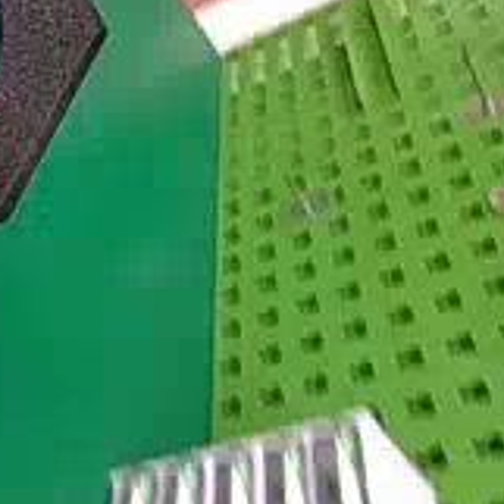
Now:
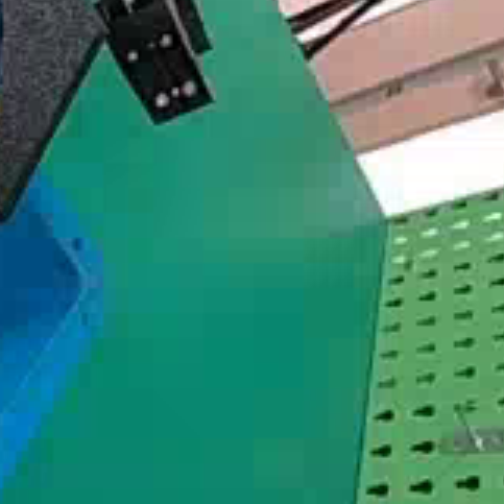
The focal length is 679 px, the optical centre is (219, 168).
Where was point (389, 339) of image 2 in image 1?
[231, 149]
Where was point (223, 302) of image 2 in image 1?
[66, 112]
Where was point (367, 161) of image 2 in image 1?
[202, 12]
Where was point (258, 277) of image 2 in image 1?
[97, 94]
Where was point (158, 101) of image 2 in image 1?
out of view
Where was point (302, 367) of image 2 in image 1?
[150, 170]
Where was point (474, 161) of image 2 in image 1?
out of view
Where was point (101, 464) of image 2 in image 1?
out of view
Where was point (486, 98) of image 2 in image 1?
out of view
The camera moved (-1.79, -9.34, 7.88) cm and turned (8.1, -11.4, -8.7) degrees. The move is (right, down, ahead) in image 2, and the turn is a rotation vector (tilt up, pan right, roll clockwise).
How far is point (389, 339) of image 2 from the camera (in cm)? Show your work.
Match in image 1: (231, 149)
Lens distortion: small
Corrected for the turn = (231, 149) rotated by (-8.1, 11.4, 8.7) degrees = (364, 259)
Disparity in y = 259 − 339 = -80 px
Pixels from centre = 259 − 168 = 91 px
Depth = (focal length × move down − pixels from centre × move ahead) / disparity = (679 × (-9.34) − 91 × 7.88) / (-80) = (-6341.86 − 717.08) / (-80) = -7058.94 / (-80) = 88.2 cm
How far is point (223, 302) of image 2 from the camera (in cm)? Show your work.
Match in image 1: (66, 112)
Lens distortion: small
Corrected for the turn = (66, 112) rotated by (-8.1, 11.4, 8.7) degrees = (206, 197)
Disparity in y = 197 − 302 = -105 px
Pixels from centre = 197 − 168 = 29 px
Depth = (focal length × move down − pixels from centre × move ahead) / disparity = (679 × (-9.34) − 29 × 7.88) / (-105) = (-6341.86 − 228.52) / (-105) = -6570.38 / (-105) = 62.6 cm
